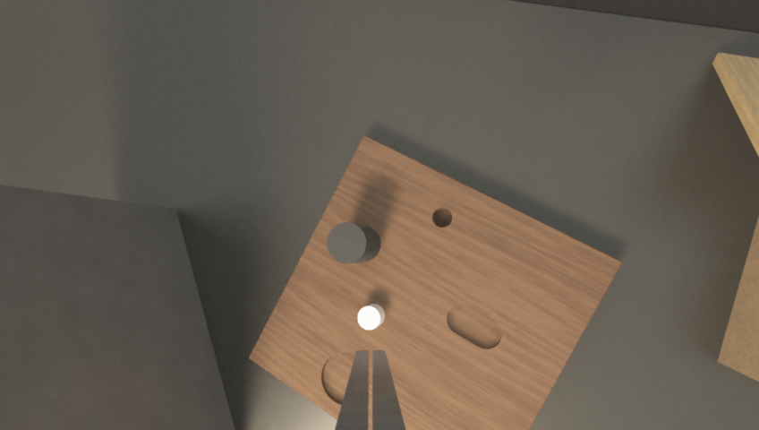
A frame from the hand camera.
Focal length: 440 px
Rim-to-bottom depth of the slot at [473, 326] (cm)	0.3
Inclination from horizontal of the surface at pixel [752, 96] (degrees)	47
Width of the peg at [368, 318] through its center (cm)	1.2
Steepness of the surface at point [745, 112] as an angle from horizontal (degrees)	89
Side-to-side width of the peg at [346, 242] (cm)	2.0
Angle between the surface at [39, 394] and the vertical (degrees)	0
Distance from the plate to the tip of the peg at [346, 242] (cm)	2.9
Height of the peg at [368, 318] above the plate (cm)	1.1
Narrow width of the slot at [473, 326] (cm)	1.5
